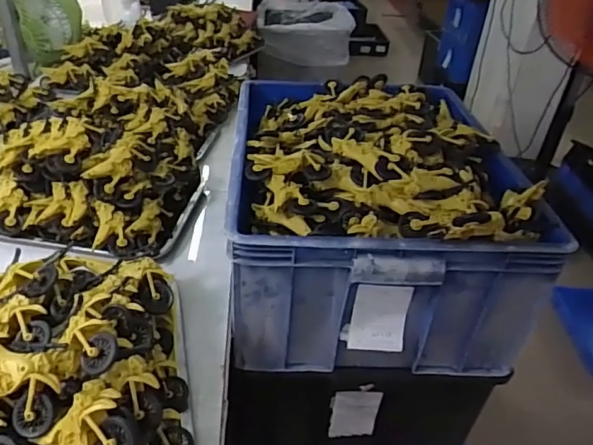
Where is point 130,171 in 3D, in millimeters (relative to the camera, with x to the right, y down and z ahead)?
(-253, -79, 759)

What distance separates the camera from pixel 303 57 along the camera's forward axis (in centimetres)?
227.9

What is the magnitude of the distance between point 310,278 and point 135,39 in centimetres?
94.2

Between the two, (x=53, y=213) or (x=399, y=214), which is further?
(x=53, y=213)

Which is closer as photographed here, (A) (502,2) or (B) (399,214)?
(B) (399,214)

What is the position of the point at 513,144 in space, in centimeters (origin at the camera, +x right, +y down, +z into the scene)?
(104.5, -37.8, 251.6)

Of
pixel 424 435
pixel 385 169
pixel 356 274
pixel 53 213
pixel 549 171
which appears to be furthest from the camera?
pixel 549 171

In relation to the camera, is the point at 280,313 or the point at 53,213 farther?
the point at 53,213

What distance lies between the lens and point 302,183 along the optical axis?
2.307ft

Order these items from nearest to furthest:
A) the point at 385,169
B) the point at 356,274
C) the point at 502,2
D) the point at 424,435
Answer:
the point at 356,274 < the point at 385,169 < the point at 424,435 < the point at 502,2

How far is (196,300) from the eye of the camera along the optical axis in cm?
67.6

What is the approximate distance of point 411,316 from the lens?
2.200 feet

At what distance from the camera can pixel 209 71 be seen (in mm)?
1175

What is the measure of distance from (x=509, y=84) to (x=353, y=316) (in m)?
2.246

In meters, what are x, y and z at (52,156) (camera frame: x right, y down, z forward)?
(-0.366, -0.099, 0.737)

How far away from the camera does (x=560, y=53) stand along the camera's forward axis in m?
2.091

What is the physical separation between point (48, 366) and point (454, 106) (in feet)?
2.568

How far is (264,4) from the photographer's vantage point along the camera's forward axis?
2635 millimetres

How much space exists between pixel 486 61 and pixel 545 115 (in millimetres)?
524

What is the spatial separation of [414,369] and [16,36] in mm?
1240

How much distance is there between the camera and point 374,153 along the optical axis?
2.267ft

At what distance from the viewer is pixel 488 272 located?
0.632 m

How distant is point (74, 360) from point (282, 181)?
0.359 m
